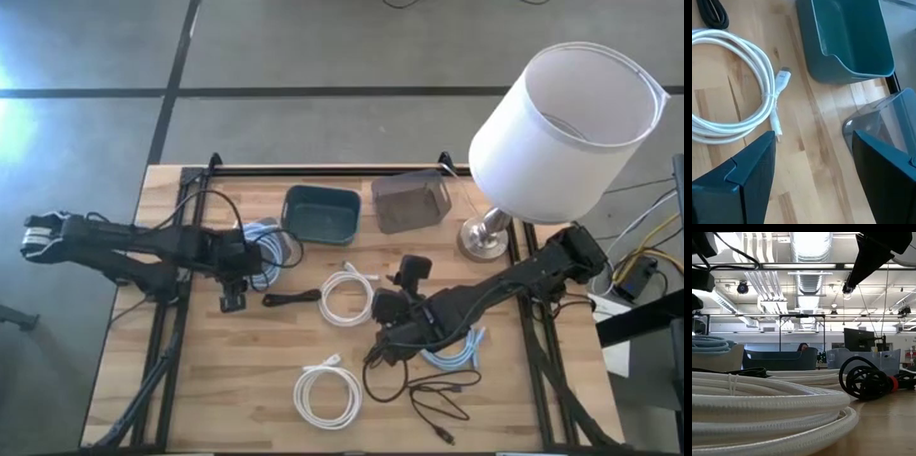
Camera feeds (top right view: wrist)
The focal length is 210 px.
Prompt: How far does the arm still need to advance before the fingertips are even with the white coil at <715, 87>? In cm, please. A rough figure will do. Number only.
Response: 16

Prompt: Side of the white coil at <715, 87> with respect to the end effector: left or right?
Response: left

